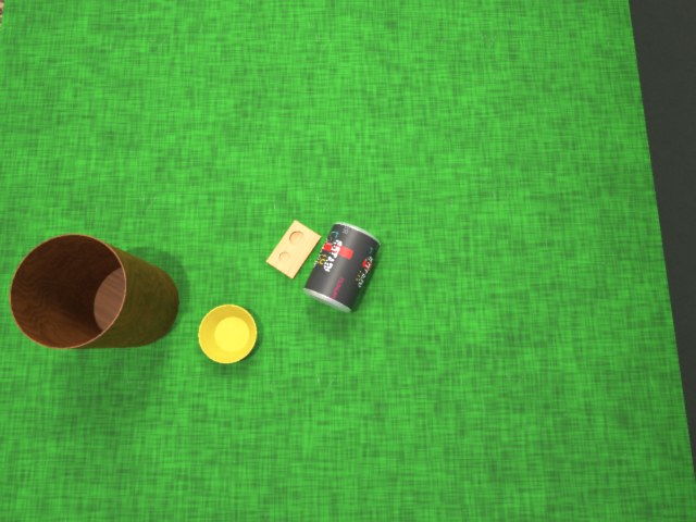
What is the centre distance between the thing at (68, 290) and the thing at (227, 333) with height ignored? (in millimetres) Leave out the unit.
150
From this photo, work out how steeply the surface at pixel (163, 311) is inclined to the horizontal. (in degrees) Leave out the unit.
89
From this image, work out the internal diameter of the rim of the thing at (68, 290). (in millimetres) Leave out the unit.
126
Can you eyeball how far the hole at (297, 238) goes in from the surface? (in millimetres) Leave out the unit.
8
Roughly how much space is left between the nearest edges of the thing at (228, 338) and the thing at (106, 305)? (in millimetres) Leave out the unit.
47
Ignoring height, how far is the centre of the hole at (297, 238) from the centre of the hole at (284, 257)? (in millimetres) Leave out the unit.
34
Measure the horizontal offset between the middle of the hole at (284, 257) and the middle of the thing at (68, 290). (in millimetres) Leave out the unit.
228
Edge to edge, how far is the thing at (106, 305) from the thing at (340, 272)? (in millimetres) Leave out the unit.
186
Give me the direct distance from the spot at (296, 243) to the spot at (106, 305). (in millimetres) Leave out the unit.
292
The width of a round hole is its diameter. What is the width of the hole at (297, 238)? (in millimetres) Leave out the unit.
24
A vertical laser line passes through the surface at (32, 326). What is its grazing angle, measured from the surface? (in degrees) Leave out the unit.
0
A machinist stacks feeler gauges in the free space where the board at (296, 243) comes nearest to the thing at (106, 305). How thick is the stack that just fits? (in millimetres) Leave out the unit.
138
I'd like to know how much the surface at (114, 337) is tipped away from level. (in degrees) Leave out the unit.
89
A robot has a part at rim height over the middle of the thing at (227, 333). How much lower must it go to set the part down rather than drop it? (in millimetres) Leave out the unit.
26
